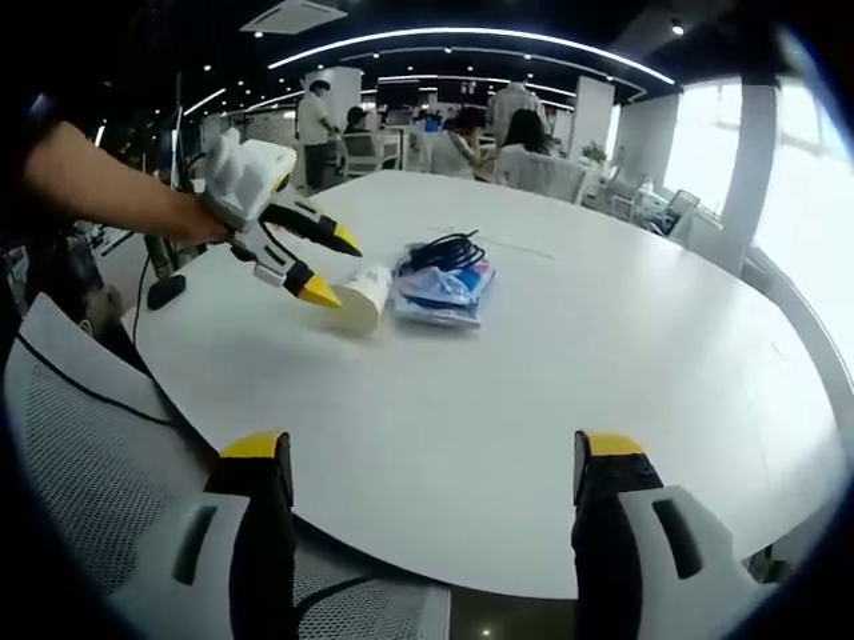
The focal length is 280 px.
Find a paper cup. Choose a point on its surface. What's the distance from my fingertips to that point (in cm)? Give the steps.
Where the fingertips would meet: pixel (453, 428), depth ≈ 12.8 cm
Paper cup: pixel (363, 294), depth ≈ 30.1 cm
Forward = object depth - fingertip depth = 30.1 - 12.8 = 17.3 cm
Right of the fingertips ≈ -8.4 cm
Down from the fingertips ≈ -7.7 cm
Total distance = sqrt(forward^2 + right^2 + down^2) = sqrt(17.3^2 + (-8.4)^2 + (-7.7)^2) = 20.7 cm
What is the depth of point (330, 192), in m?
0.839
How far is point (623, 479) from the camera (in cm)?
6.4
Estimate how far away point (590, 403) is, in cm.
26.0
